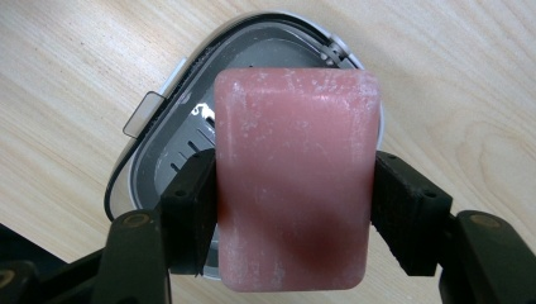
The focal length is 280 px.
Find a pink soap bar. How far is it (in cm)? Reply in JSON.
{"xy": [296, 115], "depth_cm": 7.7}
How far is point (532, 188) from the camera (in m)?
0.167
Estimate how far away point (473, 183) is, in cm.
16.9
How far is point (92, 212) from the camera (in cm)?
19.4
